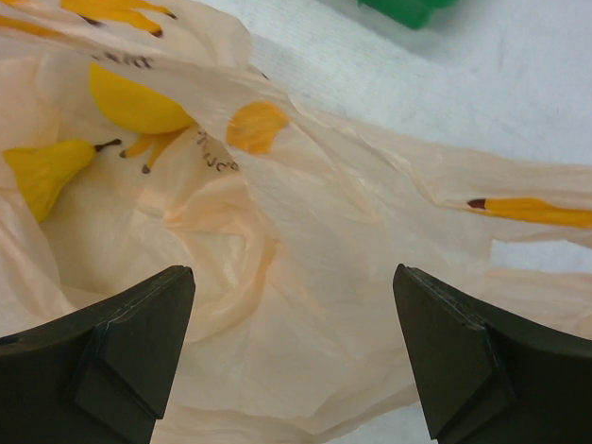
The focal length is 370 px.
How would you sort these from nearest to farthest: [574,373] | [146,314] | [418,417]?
[574,373], [146,314], [418,417]

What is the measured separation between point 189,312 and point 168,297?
0.083 ft

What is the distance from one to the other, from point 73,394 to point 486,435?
0.085 meters

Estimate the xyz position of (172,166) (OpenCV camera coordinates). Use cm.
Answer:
(-9.4, -4.2, 28.2)

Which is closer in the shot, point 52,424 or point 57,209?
point 52,424

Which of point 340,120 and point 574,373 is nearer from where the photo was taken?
point 574,373

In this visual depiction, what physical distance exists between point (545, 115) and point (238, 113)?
23.5 cm

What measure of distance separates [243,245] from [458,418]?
198mm

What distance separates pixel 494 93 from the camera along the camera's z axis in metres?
0.276

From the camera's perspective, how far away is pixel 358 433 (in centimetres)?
26.4

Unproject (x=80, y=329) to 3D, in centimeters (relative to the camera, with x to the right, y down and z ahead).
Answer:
(-4.8, 2.4, 8.1)

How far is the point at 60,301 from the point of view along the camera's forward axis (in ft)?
0.699

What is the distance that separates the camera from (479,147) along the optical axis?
10.77 inches

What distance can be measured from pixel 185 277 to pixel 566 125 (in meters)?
0.288

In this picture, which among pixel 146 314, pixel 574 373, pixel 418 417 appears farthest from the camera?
pixel 418 417

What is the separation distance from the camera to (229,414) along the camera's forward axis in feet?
0.864

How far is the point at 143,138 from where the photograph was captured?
28.9 centimetres

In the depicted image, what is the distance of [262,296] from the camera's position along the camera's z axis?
10.19 inches

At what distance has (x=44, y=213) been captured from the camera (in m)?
0.274

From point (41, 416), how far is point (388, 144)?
9.96 inches

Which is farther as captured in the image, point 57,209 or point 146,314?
point 57,209

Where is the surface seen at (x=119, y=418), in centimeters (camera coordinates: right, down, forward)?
(-4.3, 4.7, 8.8)

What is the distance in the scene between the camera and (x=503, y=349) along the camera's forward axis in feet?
0.235
